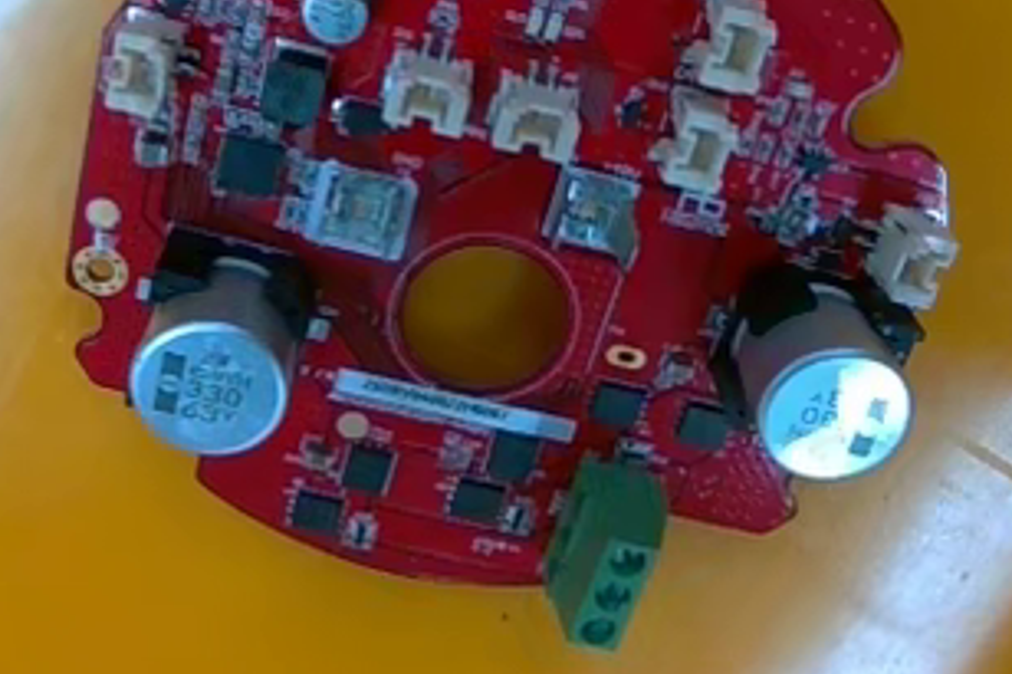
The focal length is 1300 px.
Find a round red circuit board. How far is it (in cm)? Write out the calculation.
Position in the image: (507, 225)
Edge pixels: (100, 57), (917, 347)
Apparent size = √((917 − 100)² + (347 − 57)²) = 867 px
True size ≈ 8.9 cm
Distance = focal length × true size / apparent size = 1300 × 8.9 / 867 = 13.3 cm
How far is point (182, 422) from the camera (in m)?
0.130
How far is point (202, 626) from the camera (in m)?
0.164
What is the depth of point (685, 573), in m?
0.164
